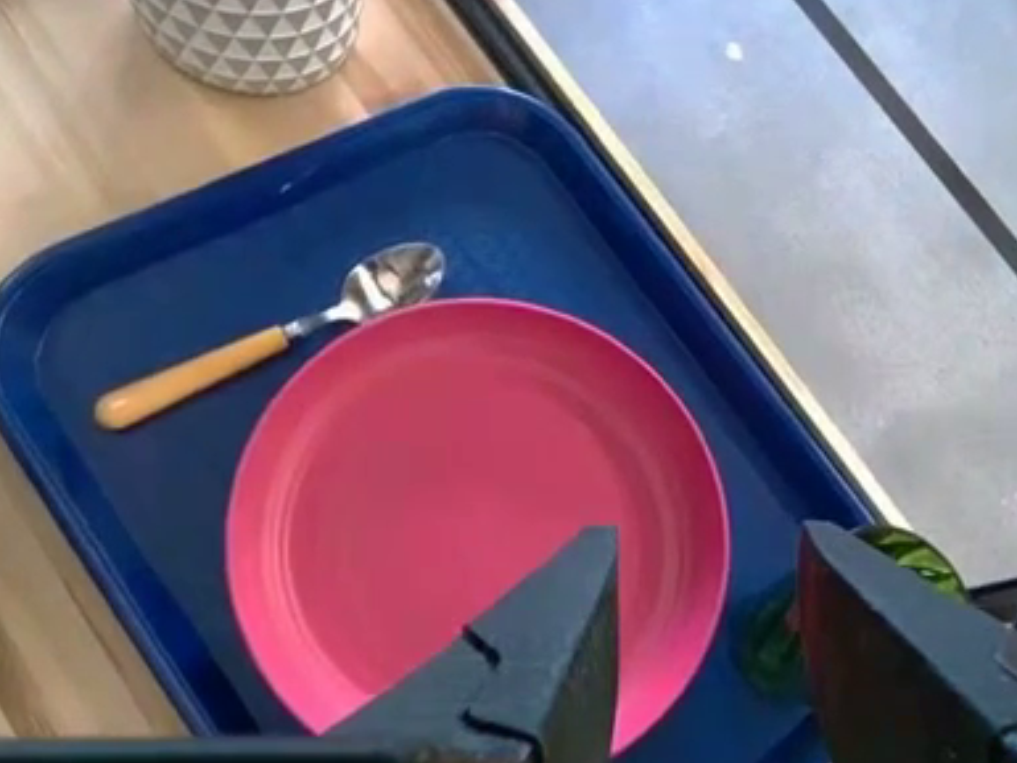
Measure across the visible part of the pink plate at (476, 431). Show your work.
Physical size ≈ 24.9 cm
Edges: (231, 503), (727, 538)
Apparent size = √((727 − 231)² + (538 − 503)²) = 497 px
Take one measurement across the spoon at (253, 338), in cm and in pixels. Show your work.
Physical size ≈ 19.3 cm
Edges: (96, 406), (443, 258)
Apparent size = √((443 − 96)² + (406 − 258)²) = 377 px
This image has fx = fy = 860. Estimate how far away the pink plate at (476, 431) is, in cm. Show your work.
Depth = focal length × physical size ÷ apparent size = 860 × 24.9 ÷ 497 = 43.1 cm
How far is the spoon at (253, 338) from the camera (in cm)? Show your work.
Depth = focal length × physical size ÷ apparent size = 860 × 19.3 ÷ 377 = 44.0 cm
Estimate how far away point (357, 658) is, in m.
0.417
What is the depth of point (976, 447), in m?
1.679
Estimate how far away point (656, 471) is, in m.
0.485
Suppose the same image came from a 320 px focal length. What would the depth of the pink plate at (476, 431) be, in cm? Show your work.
Depth = focal length × physical size ÷ apparent size = 320 × 24.9 ÷ 497 = 16.0 cm
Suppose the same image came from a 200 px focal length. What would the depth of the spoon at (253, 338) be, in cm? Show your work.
Depth = focal length × physical size ÷ apparent size = 200 × 19.3 ÷ 377 = 10.2 cm
